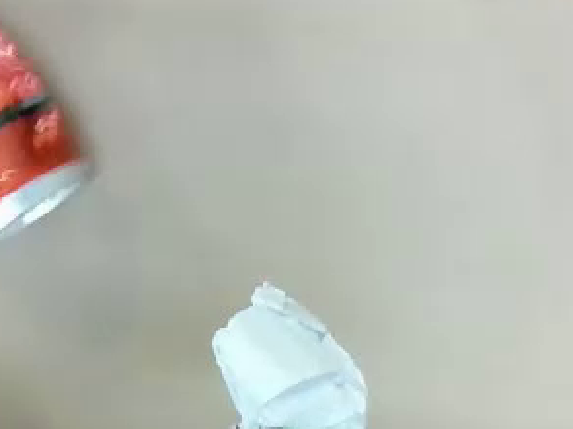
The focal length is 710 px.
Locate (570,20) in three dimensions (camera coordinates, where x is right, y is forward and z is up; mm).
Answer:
(111, 256, 77)

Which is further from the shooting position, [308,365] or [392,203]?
[392,203]

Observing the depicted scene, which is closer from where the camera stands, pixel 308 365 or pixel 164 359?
pixel 308 365

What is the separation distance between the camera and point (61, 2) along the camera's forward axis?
0.241 m

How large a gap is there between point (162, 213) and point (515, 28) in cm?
15.0

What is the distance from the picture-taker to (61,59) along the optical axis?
24.5cm

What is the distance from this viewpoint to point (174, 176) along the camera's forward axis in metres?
0.254

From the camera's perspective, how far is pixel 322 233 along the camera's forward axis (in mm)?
261

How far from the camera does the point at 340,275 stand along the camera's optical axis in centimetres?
26.4

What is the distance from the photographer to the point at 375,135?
257 mm

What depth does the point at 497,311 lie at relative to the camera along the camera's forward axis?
0.887ft

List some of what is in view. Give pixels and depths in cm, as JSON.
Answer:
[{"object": "crumpled paper ball", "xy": [303, 398], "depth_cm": 14.2}]

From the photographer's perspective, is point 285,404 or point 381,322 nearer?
point 285,404

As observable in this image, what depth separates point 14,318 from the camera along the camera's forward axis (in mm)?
256

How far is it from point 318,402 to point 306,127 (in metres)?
0.132

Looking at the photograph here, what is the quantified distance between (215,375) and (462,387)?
99 millimetres

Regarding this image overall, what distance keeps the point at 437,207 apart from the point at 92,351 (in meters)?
0.142

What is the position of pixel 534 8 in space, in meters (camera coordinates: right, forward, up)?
(0.096, 0.255, 0.080)
